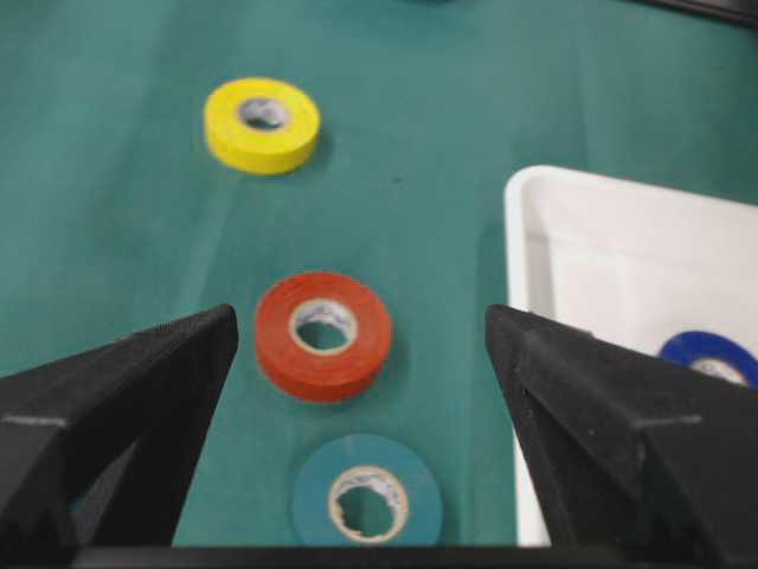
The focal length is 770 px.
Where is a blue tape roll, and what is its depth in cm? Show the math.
Position in the image: (377, 462)
Edge pixels: (294, 490), (437, 489)
Size in the image = √((437 − 294)² + (490 − 489)²) = 143 px
Actual size ≈ 6.7 cm
Depth = focal length × actual size / size in the image = 770 × 6.7 / 143 = 36.1 cm
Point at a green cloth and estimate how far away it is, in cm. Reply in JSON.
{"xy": [130, 231], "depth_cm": 43.1}
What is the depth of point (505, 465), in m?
0.392
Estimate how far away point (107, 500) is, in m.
0.119
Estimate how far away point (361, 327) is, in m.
0.405
